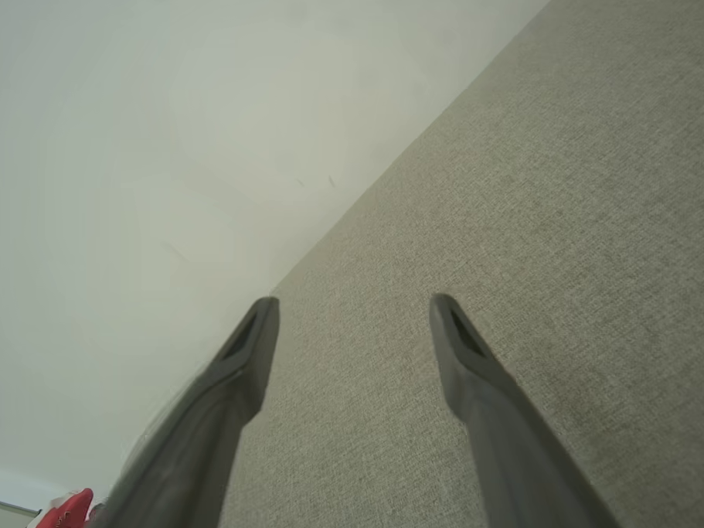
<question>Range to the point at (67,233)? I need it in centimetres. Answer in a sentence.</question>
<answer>The depth is 61.9 centimeters.</answer>
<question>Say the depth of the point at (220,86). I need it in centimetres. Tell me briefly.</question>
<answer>Close to 52.3 centimeters.</answer>
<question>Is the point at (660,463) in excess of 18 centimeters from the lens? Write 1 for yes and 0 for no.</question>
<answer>0</answer>
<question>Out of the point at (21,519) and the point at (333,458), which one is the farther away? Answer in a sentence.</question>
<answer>That's the point at (21,519).</answer>
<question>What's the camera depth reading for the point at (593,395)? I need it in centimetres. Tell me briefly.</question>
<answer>Around 13.2 centimeters.</answer>
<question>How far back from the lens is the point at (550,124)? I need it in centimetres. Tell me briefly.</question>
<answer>About 23.3 centimeters.</answer>
